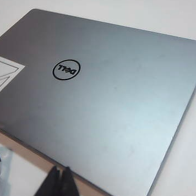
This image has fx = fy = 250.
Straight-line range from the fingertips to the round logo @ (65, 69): 0.257 m.
